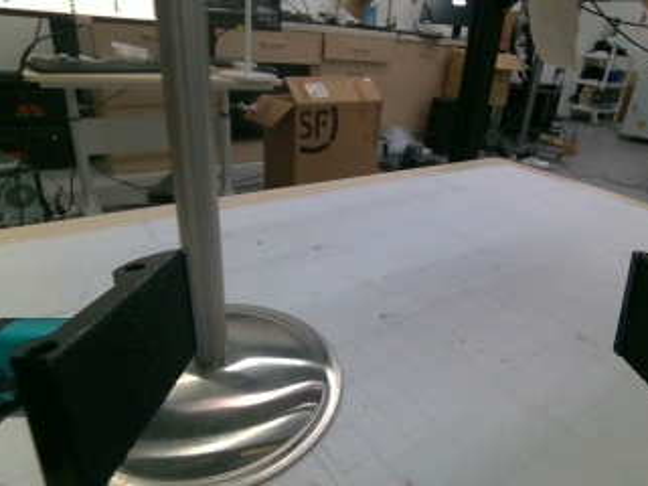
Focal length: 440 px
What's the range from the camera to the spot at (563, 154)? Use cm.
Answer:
360.5 cm
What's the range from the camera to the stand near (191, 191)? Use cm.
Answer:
20.6 cm
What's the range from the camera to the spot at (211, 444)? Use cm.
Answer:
21.4 cm
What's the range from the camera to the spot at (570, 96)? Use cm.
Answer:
441.5 cm
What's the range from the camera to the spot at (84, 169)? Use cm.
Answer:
183.9 cm
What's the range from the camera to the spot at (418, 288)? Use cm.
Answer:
36.5 cm
